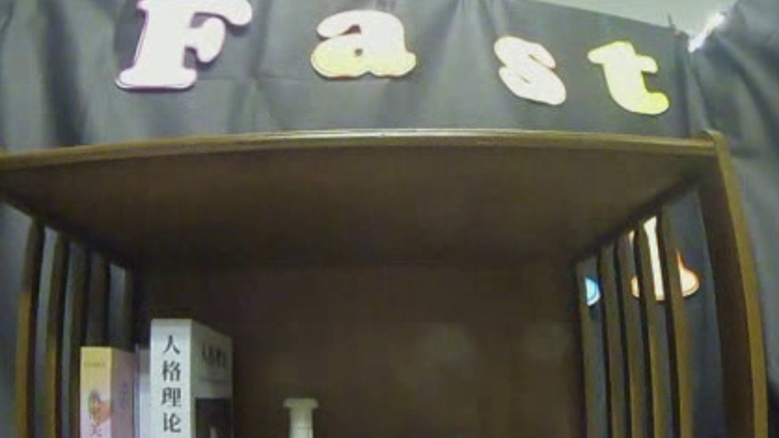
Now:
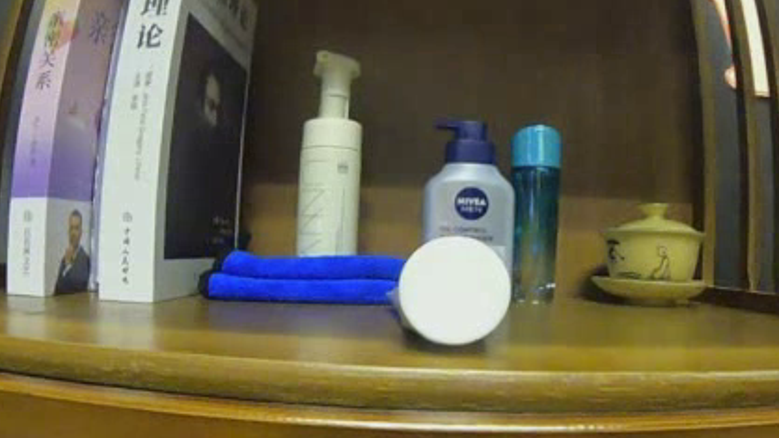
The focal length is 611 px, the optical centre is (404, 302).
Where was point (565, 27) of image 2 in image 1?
[473, 322]
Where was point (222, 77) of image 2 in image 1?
[217, 422]
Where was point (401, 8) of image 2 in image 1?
[343, 317]
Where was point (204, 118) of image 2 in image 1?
out of view
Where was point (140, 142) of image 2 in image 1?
out of view
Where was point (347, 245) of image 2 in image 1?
out of view
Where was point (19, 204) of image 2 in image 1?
out of view
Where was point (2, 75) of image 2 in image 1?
[55, 422]
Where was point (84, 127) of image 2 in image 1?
out of view
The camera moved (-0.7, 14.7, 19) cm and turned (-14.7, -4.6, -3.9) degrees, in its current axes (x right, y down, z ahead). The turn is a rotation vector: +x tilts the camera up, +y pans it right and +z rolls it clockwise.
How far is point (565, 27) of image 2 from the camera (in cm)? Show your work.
Same point in image 1: (473, 322)
Lens distortion: too large to triangulate
Estimated depth: about 50.3 cm
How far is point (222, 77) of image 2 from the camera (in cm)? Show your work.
Same point in image 1: (217, 422)
Lens distortion: too large to triangulate
Estimated depth: about 39.2 cm
